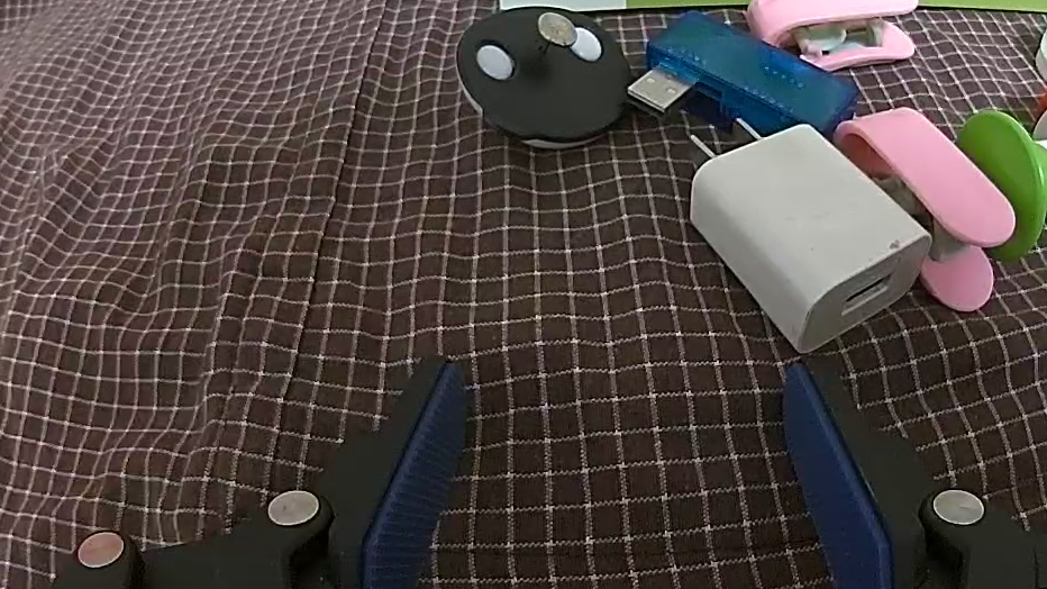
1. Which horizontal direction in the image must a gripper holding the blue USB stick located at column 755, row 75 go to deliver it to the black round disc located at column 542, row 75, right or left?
left
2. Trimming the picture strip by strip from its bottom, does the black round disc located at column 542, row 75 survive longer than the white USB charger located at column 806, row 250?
yes
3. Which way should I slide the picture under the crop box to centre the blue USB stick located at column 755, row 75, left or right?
left
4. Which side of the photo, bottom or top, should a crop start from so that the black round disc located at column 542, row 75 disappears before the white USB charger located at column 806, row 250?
top
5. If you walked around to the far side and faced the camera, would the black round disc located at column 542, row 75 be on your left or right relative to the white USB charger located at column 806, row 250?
right
